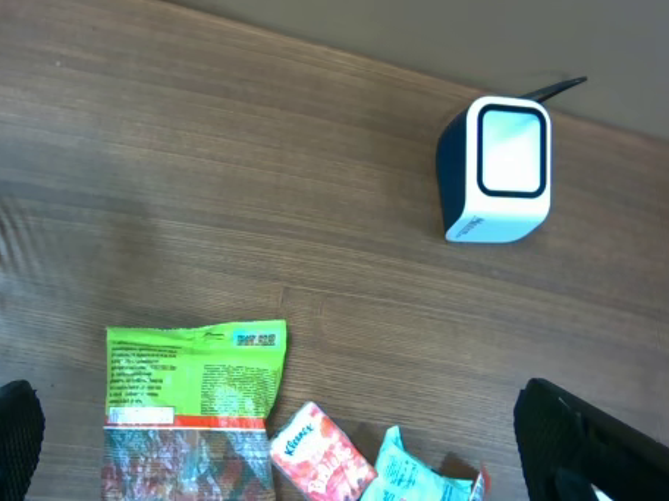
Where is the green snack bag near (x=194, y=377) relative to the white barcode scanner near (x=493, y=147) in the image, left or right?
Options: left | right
left
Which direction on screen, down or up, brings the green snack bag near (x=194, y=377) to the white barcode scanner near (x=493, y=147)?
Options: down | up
up
